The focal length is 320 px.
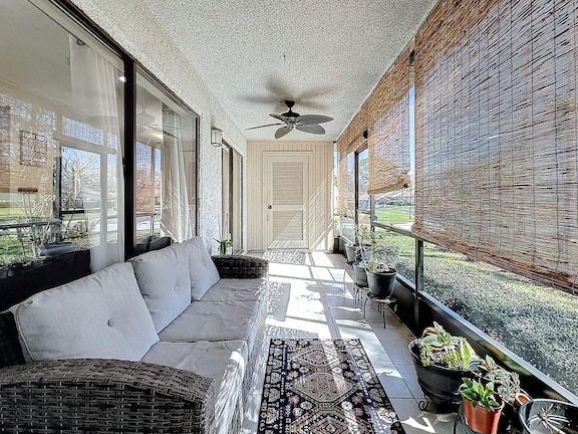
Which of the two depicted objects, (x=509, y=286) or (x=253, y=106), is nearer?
(x=509, y=286)

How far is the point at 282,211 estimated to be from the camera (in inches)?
286

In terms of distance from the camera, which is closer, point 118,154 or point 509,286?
point 509,286

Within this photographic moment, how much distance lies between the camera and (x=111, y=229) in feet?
6.71

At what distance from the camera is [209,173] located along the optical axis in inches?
155

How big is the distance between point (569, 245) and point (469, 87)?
1061 millimetres

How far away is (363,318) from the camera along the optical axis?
3.28 metres

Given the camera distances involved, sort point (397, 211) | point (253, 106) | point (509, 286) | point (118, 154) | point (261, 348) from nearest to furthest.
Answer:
point (509, 286) → point (118, 154) → point (261, 348) → point (397, 211) → point (253, 106)

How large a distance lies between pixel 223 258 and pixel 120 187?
3.94ft

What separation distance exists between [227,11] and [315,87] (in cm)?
174

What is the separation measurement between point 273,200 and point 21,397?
6.34 meters

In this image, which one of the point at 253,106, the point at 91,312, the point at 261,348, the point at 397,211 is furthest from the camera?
the point at 253,106

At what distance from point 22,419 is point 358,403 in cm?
161

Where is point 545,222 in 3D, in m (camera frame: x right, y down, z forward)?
(1.02, 0.02, 1.29)

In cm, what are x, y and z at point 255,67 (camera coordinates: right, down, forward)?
(-35, -153, 331)

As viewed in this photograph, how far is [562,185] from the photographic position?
1.21 m

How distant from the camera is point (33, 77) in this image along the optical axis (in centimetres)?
151

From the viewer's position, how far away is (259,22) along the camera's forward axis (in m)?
2.45

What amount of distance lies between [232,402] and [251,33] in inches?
102

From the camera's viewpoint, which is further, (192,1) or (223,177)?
(223,177)

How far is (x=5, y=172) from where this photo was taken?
135 cm

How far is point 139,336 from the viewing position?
4.94ft

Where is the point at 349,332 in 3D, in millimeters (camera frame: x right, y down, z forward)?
(552, 1046, 2952)
